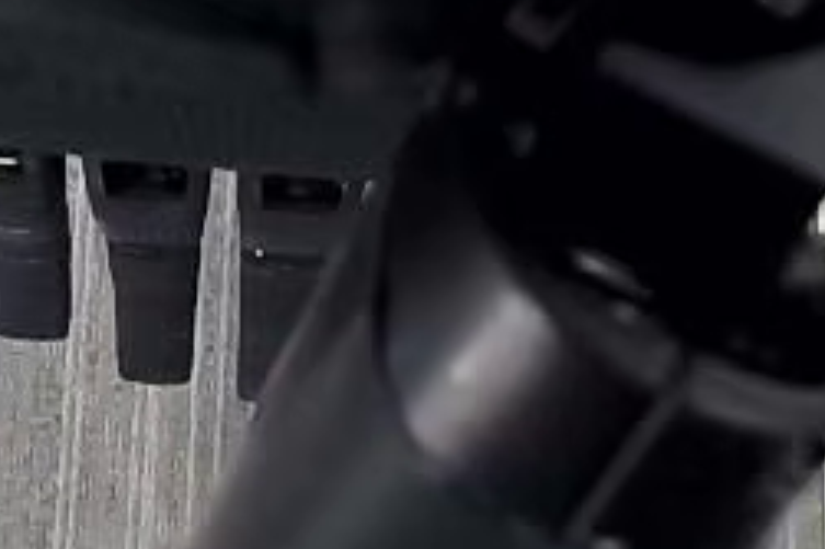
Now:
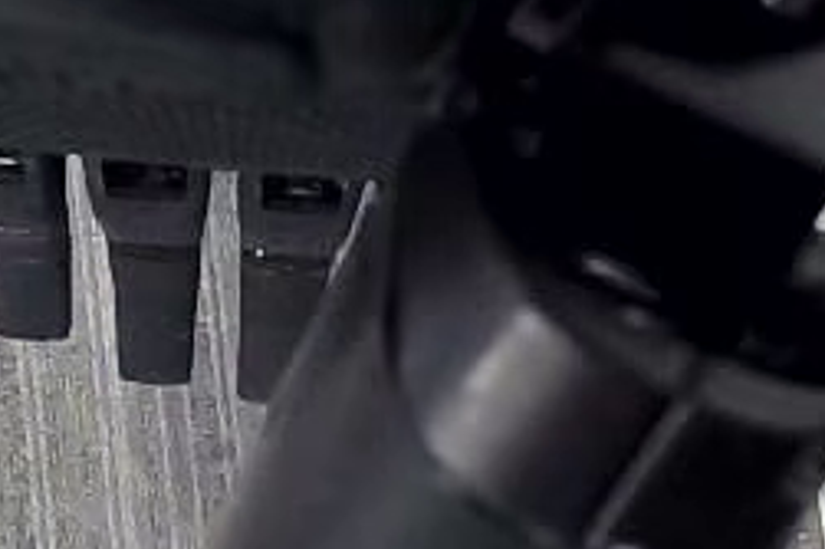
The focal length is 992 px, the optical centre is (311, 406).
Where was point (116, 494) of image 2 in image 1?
[136, 532]
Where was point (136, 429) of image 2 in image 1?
[165, 472]
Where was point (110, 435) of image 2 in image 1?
[139, 474]
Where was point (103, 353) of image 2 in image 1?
[144, 396]
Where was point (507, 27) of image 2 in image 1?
on the gripper
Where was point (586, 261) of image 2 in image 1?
on the gripper
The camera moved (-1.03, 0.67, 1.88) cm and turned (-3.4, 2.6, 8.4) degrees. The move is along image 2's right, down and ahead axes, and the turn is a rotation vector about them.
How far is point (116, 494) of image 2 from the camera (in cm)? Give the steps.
In image 1: (136, 532)
Lens distortion: small
Corrected for the turn = (136, 532) rotated by (3.4, -2.6, -8.4) degrees = (107, 501)
Shift in x = 107 - 116 = -9 px, too small to triangulate
Depth by eye ~ 57.3 cm
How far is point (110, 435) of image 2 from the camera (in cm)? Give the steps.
In image 1: (139, 474)
Lens distortion: small
Corrected for the turn = (139, 474) rotated by (3.4, -2.6, -8.4) degrees = (101, 443)
Shift in x = 101 - 110 = -9 px, too small to triangulate
Depth by eye ~ 57.6 cm
